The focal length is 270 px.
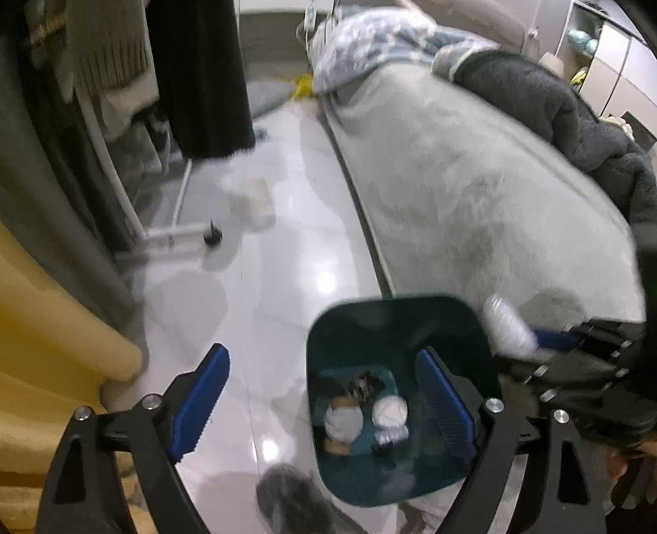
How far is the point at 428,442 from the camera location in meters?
0.401

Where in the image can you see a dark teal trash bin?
[393,310]

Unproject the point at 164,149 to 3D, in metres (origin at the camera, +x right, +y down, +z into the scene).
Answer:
(-0.449, -0.329, 0.584)

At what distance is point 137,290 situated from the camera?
0.549 m

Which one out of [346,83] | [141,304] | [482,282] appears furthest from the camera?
[346,83]

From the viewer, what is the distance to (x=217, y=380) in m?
0.090

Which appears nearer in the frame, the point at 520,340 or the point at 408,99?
the point at 520,340

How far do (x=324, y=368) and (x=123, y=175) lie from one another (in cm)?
61.8

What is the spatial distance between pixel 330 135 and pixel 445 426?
1.134m

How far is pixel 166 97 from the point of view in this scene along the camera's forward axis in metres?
0.294

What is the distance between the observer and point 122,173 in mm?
450

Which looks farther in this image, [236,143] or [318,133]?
[318,133]

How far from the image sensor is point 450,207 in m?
0.336

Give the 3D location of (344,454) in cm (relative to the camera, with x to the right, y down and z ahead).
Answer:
(3.3, 35.3, 41.4)

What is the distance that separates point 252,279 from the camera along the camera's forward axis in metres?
0.613

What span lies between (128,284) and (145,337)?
6.56 inches

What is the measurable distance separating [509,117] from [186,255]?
804 mm

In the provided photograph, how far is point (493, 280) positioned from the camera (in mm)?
262
